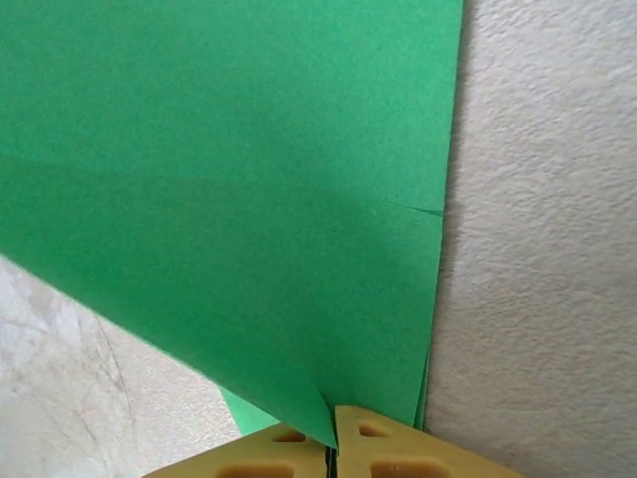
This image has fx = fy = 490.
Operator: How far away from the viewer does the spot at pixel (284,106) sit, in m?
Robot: 0.077 m
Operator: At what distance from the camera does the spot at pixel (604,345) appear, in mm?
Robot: 60 mm
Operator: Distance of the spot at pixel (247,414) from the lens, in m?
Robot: 0.110 m
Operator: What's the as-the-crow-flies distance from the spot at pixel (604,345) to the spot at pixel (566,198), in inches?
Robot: 0.8 in
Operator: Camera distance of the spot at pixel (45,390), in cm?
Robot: 20.7 cm
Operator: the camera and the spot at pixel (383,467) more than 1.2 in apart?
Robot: yes
